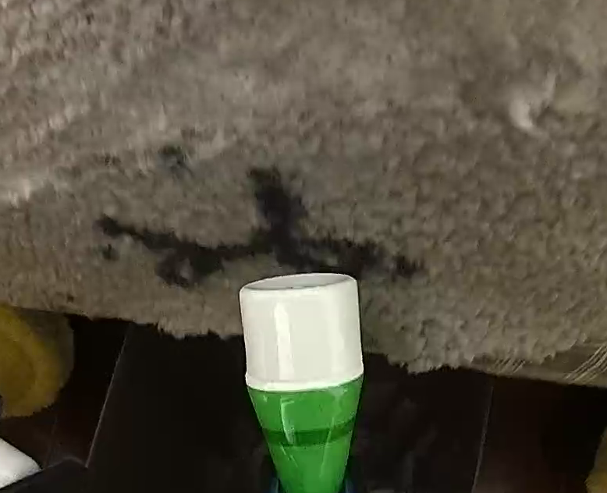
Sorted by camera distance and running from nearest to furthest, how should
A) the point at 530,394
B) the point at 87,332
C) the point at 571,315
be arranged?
the point at 571,315 → the point at 530,394 → the point at 87,332

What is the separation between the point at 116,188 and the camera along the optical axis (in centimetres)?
12.5

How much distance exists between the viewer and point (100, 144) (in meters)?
0.111

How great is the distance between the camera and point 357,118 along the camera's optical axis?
91 mm

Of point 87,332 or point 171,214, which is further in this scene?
point 87,332

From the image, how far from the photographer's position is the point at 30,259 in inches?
6.73

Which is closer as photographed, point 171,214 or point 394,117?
point 394,117

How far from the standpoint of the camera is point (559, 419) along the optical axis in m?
0.331

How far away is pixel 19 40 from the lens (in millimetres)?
85

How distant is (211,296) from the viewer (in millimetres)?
174

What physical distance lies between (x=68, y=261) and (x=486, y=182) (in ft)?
0.482

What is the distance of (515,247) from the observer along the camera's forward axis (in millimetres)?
107

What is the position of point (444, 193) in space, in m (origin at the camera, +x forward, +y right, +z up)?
(0.101, 0.030, 0.012)

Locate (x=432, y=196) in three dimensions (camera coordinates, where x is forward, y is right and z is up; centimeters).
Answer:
(10.3, 2.8, 1.2)

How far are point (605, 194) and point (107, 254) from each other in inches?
5.92

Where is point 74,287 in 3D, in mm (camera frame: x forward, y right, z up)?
(190, -98, -14)

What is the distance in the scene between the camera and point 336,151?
0.326ft

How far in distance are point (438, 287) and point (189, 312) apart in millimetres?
104

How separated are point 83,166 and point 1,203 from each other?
0.044m

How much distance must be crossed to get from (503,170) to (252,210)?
62 millimetres

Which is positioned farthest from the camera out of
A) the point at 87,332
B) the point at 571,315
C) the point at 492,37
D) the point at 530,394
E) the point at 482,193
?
the point at 87,332

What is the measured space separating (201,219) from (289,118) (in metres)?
0.048

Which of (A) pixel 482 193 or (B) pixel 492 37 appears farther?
(A) pixel 482 193
